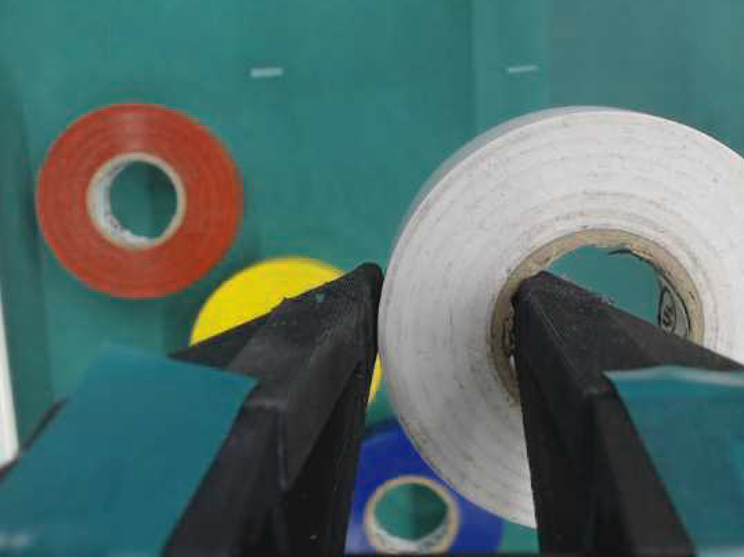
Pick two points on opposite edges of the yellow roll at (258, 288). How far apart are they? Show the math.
Real size ≈ 5.3 cm
Opposite edges: (196, 319), (318, 260)
Apparent size = √((318 - 196)² + (319 - 260)²) = 136 px
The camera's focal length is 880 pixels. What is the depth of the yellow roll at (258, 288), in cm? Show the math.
Depth = focal length × real size / apparent size = 880 × 5.3 / 136 = 34.3 cm
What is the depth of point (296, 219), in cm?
36.5
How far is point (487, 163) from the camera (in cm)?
14.2
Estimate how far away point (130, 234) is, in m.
0.356
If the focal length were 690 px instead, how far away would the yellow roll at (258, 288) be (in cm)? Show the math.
Depth = focal length × real size / apparent size = 690 × 5.3 / 136 = 26.9 cm
